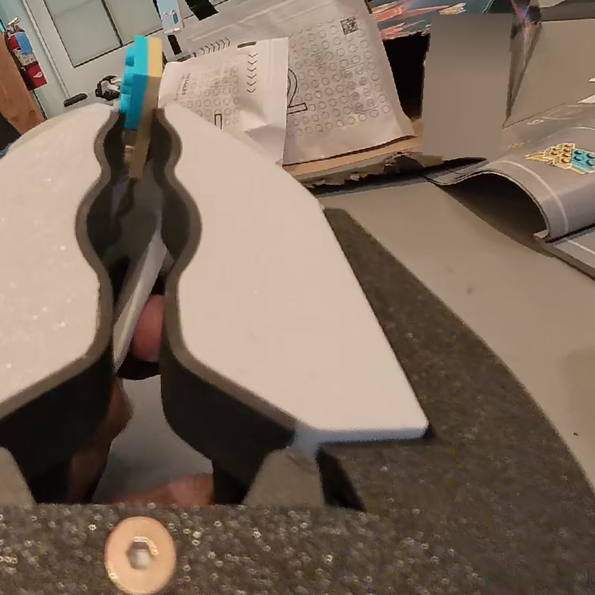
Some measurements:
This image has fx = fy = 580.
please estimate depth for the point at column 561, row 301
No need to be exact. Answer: ~28 cm
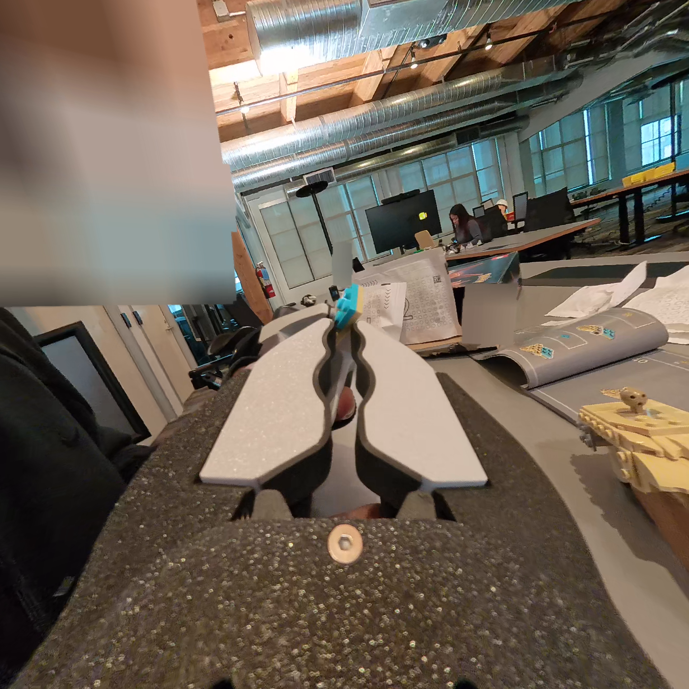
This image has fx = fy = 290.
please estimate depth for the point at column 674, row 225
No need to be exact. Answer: ~397 cm
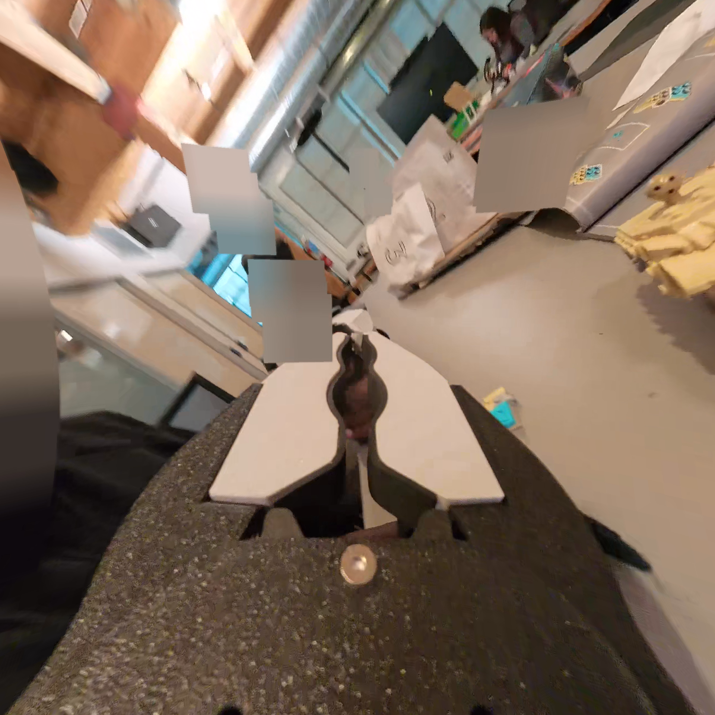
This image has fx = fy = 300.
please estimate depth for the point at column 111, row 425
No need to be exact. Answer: ~33 cm
